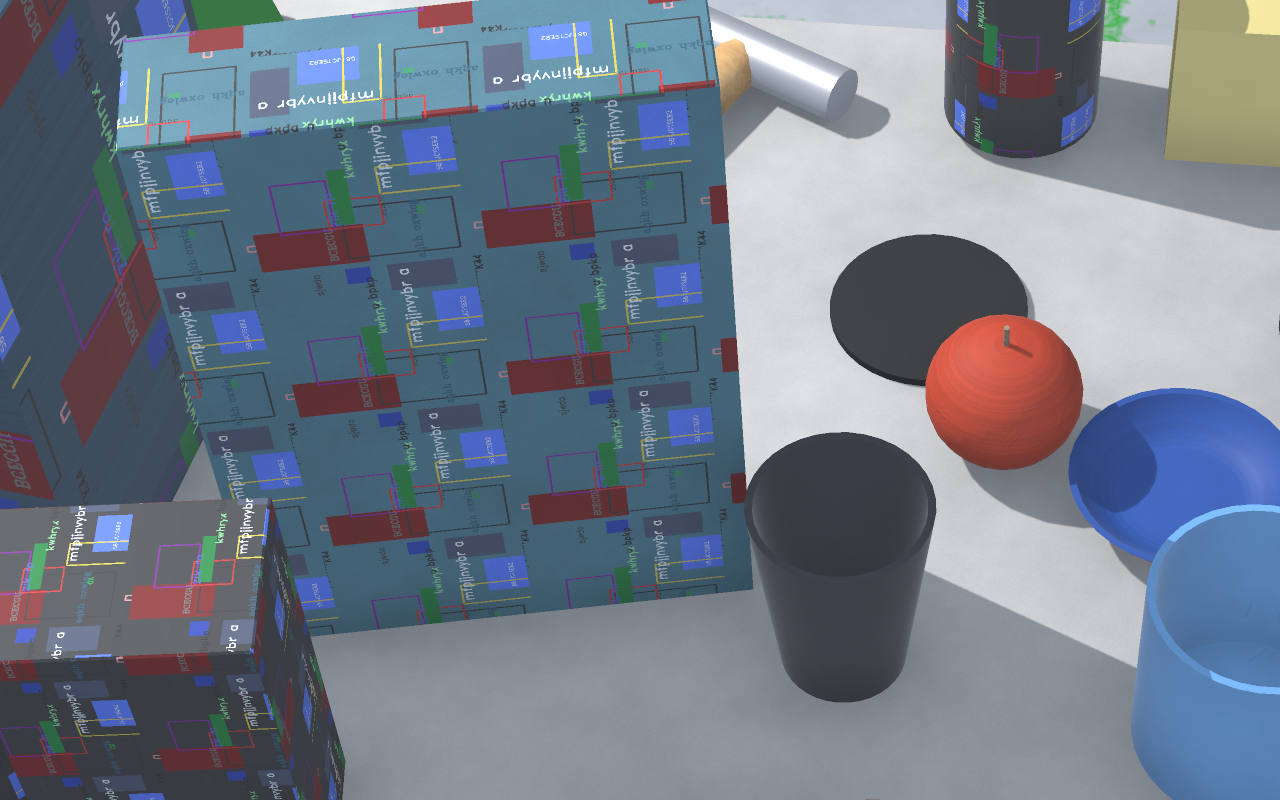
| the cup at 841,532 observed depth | 1.067 m |
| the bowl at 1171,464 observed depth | 1.126 m |
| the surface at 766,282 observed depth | 1.215 m |
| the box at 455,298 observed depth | 0.959 m |
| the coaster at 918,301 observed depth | 1.195 m |
